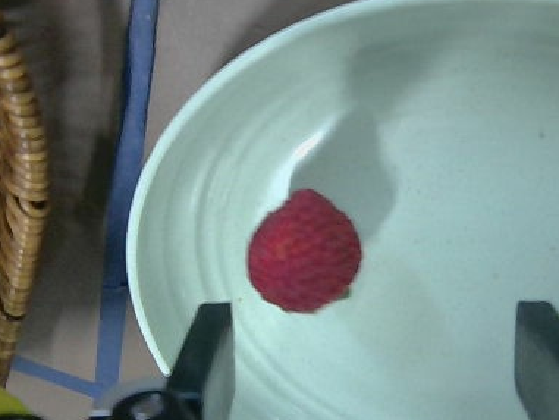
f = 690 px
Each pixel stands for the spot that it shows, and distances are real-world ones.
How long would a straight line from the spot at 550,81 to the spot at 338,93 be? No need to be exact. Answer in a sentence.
A straight line from the spot at 550,81 to the spot at 338,93 would be 5 cm long.
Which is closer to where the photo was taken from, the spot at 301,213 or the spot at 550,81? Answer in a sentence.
The spot at 301,213 and the spot at 550,81 differ in depth, and the closer of them is the spot at 550,81.
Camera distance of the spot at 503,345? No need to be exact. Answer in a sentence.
From the viewpoint of this photo, the spot at 503,345 is 21 cm away.
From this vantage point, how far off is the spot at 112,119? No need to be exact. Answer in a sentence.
The spot at 112,119 sits 21 cm from the camera.
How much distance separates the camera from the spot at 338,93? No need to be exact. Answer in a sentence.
From the lens, the spot at 338,93 is about 17 cm away.
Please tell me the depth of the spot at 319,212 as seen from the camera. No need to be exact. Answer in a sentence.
The spot at 319,212 has a depth from the camera of 18 cm.
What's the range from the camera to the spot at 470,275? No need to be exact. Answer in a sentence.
In this image, the depth of the spot at 470,275 is roughly 20 cm.
